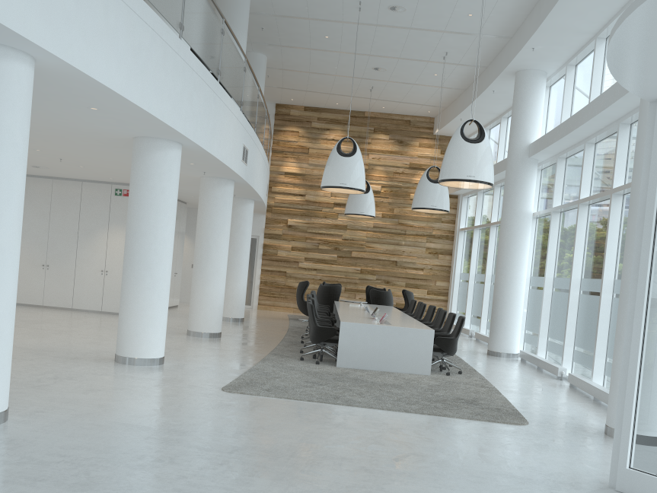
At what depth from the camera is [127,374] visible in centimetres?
840

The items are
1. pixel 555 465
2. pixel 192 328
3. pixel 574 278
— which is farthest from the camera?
pixel 192 328

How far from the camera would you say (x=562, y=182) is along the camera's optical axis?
13.7m

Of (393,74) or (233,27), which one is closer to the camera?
(233,27)

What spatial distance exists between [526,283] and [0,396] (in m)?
12.0

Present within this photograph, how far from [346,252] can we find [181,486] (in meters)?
17.6

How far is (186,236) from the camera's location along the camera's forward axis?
72.6 ft

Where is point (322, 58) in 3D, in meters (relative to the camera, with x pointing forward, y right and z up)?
(16.97, -0.15, 4.63)

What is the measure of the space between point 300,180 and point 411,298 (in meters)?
5.83

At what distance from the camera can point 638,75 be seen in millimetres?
4853

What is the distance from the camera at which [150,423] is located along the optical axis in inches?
240

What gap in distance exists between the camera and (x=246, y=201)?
16.9 metres

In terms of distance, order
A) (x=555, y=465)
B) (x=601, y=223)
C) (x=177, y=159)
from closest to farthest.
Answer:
(x=555, y=465) → (x=177, y=159) → (x=601, y=223)

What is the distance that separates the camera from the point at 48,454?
4.92 metres

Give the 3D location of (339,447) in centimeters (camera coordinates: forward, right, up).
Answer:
(584, 9, -177)

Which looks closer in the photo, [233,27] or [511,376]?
[511,376]

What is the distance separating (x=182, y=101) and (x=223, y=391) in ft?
12.1

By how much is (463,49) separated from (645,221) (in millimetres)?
10864

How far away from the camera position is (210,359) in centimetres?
1028

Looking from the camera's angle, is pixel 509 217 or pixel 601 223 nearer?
pixel 601 223

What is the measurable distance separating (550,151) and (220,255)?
22.5 ft

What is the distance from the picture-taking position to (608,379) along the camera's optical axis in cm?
1020

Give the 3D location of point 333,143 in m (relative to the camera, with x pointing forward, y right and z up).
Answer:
(22.10, 0.15, 3.32)
